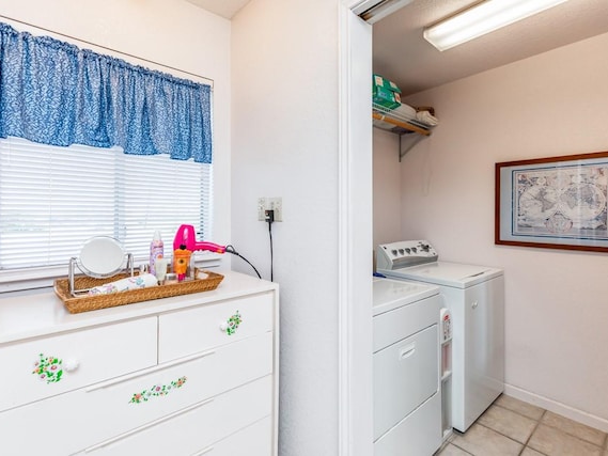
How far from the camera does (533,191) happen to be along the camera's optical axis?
2.22 m

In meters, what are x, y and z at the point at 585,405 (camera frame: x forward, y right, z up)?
(2.03, 1.85, -1.17)

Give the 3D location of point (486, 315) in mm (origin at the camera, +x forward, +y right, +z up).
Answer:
(2140, 1253, -600)

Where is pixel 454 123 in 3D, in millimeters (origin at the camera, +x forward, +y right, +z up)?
(2631, 1265, 875)

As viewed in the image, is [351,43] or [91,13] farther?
[91,13]

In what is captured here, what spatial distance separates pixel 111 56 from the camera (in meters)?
1.58

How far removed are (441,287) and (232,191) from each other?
4.75ft

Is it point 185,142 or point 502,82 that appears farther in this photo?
point 502,82

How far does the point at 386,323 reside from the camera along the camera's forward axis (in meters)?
1.48

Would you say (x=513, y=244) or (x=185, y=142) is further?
(x=513, y=244)

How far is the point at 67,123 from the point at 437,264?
2527mm

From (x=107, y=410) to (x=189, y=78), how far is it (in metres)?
1.63

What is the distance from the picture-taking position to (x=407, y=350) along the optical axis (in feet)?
5.23

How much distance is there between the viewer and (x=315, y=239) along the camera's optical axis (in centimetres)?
142

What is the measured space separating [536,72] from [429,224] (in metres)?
1.35

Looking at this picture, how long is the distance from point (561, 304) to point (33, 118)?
3146 millimetres

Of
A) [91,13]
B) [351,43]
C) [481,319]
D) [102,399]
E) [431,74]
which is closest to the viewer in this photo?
[102,399]

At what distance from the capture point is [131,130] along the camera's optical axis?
164 cm

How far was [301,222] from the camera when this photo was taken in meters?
1.49

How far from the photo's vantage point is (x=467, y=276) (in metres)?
2.09

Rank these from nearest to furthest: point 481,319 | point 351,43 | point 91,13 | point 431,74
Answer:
point 351,43, point 91,13, point 481,319, point 431,74

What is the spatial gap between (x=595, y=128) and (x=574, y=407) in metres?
1.84

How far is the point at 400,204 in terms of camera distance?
3020 millimetres
